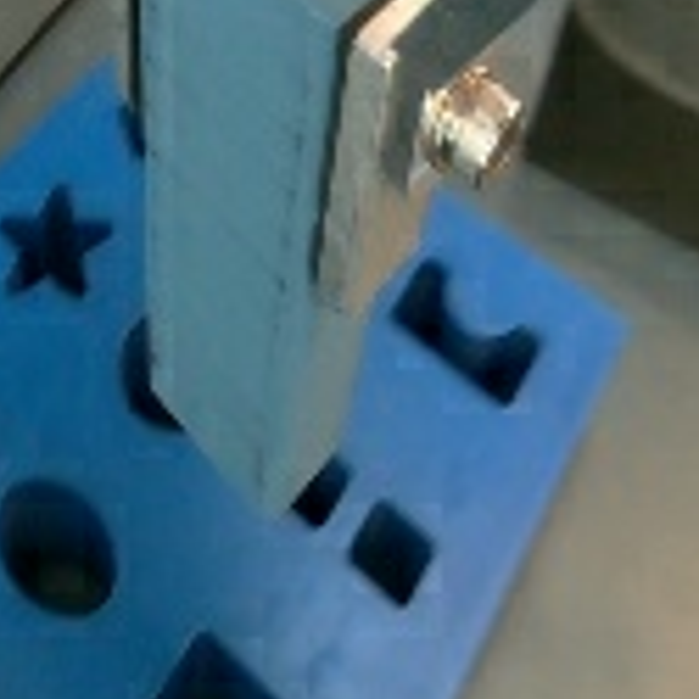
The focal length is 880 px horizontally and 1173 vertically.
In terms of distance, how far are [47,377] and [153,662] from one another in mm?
88

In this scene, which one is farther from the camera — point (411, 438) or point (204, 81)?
point (411, 438)

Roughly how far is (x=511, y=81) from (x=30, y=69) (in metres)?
0.25

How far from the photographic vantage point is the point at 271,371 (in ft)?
0.50

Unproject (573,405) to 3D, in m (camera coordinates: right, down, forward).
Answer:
(0.077, 0.015, 0.326)

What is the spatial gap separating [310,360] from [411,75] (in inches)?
1.99

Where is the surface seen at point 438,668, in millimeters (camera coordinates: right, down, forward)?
(26, 72, 274)

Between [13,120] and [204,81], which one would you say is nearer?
[204,81]

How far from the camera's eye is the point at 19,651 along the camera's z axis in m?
0.25

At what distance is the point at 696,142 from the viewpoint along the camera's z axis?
40.8 centimetres

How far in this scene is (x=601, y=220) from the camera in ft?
1.45

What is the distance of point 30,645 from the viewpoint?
0.25 m

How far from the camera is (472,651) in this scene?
0.914 ft

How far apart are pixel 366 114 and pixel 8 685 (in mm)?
195

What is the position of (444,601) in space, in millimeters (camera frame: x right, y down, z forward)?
(29, 59, 284)

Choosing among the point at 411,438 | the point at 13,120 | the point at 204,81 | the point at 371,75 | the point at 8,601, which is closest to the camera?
the point at 371,75

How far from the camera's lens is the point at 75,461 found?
28.4 cm

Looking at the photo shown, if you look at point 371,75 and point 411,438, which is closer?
point 371,75

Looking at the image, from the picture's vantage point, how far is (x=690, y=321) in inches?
16.47

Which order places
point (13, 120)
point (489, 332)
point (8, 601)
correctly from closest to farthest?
point (8, 601)
point (489, 332)
point (13, 120)

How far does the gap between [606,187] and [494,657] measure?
19.2 cm

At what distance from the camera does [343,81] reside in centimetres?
11.5

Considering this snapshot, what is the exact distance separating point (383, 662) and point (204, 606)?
5.6cm
